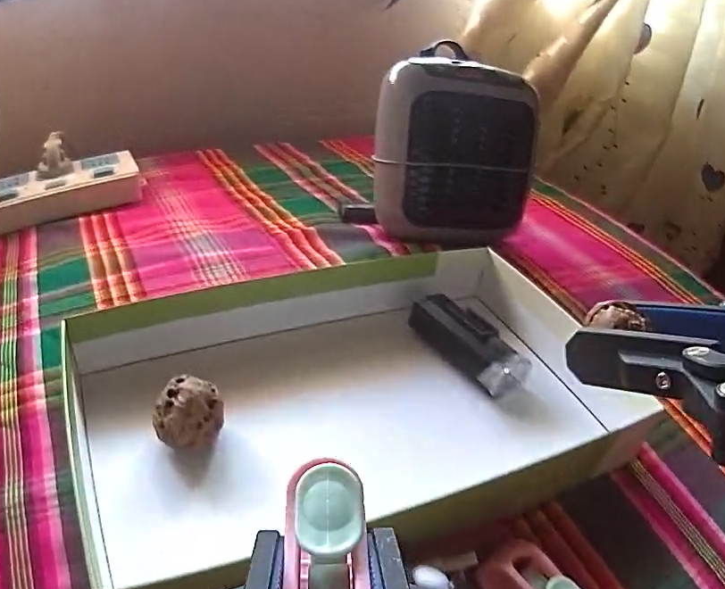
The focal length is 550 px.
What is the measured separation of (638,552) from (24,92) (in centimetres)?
65.0

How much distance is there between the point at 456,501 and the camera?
17.2 cm

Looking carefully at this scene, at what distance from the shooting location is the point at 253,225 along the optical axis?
15.76 inches

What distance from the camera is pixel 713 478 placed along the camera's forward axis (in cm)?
23.5

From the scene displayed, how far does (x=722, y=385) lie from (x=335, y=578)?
102 mm

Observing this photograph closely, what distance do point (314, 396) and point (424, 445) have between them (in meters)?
0.06

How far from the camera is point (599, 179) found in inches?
31.37

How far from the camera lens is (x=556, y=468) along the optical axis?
0.20 m

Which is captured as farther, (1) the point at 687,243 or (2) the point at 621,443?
(1) the point at 687,243

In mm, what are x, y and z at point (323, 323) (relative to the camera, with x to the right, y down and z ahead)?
(-21, 16, 296)

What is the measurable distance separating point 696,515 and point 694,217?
0.83 metres

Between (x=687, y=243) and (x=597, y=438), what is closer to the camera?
(x=597, y=438)

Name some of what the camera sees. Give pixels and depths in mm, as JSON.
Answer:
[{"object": "pink clip", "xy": [323, 584], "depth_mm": 94}]

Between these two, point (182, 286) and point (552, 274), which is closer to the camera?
point (182, 286)

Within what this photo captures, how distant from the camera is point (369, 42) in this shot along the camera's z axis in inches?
24.63

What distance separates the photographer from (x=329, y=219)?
418 millimetres

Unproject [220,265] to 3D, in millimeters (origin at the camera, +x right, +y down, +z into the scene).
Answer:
(-90, -20, 343)

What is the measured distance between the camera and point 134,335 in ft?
0.81
